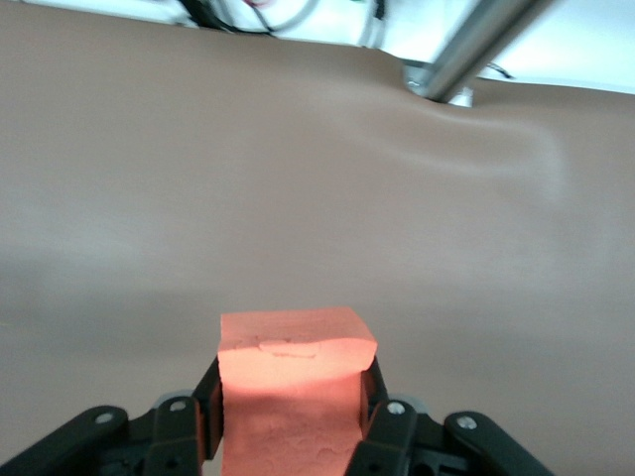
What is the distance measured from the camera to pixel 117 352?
1.348 ft

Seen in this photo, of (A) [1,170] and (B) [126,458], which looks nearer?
(B) [126,458]

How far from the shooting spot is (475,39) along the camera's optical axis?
0.336 metres

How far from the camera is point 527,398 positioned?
44.7cm

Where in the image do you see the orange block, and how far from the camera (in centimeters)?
(289,382), 14.1 centimeters

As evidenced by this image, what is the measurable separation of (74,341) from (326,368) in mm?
380

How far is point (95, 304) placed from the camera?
412mm

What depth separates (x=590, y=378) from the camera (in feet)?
1.496

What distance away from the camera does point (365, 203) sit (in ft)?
1.467

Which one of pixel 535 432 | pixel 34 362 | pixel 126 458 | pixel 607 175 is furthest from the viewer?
pixel 607 175

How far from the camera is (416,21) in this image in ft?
1.447

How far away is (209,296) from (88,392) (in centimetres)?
16.1

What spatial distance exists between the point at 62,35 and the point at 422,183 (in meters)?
0.442

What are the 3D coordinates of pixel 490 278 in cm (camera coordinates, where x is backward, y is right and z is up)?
(-45.4, 20.1, -4.3)

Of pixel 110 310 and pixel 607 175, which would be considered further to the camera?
pixel 607 175

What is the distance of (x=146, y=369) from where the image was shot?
0.412 metres

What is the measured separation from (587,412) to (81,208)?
0.627 metres

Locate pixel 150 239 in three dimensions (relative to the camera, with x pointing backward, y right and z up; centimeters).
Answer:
(-42.2, -18.7, 0.3)
